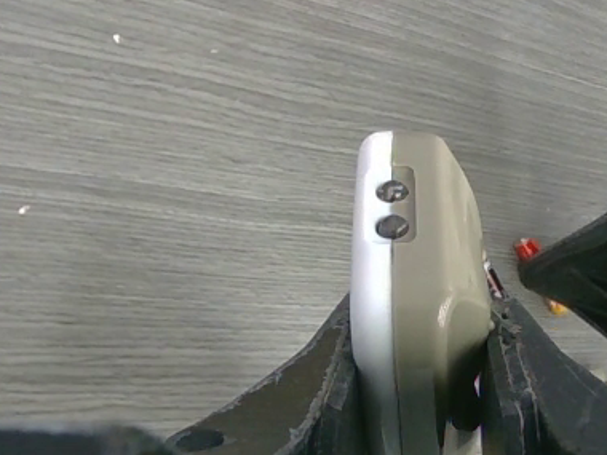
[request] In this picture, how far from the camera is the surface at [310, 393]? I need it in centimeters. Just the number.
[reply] 9.3
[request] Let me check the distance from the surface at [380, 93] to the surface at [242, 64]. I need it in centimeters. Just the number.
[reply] 6.6
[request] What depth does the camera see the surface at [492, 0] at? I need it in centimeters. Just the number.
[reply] 35.9
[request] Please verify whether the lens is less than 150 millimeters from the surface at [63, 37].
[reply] No
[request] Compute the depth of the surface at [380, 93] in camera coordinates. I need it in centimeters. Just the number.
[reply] 32.1
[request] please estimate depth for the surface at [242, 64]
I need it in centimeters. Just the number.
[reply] 29.6
